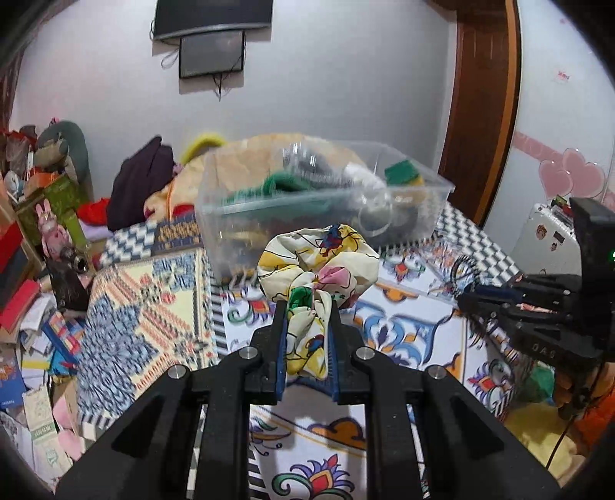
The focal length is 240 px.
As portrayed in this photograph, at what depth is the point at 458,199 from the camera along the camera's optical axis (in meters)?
1.939

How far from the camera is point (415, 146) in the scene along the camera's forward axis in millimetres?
1947

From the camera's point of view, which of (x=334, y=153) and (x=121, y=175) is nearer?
(x=334, y=153)

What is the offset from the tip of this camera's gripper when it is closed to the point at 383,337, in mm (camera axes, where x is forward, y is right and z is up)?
(36, 58, -33)

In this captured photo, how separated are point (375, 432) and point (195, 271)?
0.696 feet

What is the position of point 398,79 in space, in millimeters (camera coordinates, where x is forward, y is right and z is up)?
(1476, 742, 1390)

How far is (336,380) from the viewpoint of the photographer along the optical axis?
6.8 centimetres

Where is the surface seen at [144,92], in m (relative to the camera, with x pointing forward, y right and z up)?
(0.958, -1.020, 0.970)

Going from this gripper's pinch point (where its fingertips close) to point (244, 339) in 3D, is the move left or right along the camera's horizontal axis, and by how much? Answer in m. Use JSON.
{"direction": "left", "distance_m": 0.047}

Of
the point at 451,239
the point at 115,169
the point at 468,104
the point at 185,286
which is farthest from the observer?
the point at 468,104

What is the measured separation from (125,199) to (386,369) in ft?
2.809

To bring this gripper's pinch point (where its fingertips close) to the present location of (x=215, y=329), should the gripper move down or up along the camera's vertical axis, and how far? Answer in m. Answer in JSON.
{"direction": "down", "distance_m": 0.028}

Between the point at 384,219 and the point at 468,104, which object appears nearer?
the point at 384,219

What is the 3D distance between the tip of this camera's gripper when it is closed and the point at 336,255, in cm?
3.5

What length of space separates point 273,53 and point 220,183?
4.679ft

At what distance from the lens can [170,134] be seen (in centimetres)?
120.6

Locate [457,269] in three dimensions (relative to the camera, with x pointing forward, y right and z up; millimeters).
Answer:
(229, 170, -24)

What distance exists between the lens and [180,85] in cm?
104.3

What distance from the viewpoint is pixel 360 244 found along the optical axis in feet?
0.463

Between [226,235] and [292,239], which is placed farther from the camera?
[226,235]

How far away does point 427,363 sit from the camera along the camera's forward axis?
146mm

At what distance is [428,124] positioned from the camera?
1841 millimetres

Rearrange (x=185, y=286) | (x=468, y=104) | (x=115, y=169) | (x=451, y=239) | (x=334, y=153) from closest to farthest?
1. (x=185, y=286)
2. (x=451, y=239)
3. (x=334, y=153)
4. (x=115, y=169)
5. (x=468, y=104)

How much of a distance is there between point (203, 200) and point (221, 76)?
1469 mm

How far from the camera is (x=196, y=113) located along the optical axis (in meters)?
1.200

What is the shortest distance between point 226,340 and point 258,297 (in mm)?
48

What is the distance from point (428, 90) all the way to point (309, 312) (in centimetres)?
238.6
